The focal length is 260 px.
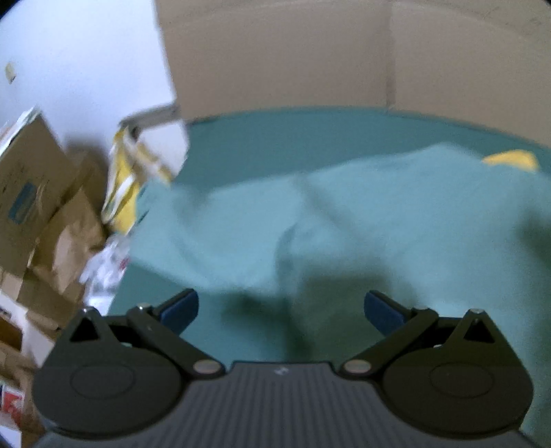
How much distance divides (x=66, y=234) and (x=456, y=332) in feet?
2.547

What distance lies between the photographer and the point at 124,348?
0.193 ft

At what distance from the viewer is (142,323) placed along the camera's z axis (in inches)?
3.02

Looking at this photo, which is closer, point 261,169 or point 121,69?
point 261,169

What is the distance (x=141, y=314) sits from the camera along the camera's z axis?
0.082 meters

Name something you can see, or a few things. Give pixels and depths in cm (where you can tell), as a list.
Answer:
- light teal soft garment [344, 214]
- dark green flat table cover [293, 138]: 38.9 cm

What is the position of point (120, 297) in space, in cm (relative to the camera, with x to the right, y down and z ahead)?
(-17.8, 7.5, 22.9)

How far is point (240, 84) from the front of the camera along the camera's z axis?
17.01 inches

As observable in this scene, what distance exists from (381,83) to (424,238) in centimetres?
31.9

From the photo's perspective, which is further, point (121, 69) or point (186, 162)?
point (121, 69)

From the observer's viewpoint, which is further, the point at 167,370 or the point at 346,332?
the point at 346,332

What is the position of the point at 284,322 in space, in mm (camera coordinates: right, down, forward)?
(1, 73, 190)

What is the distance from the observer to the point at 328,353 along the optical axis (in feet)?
0.551

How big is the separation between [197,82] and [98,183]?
492 millimetres

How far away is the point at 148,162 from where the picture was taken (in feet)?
2.031

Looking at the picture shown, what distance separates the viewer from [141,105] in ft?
1.879

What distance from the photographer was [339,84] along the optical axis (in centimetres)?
39.6

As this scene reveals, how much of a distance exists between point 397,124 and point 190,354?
441mm
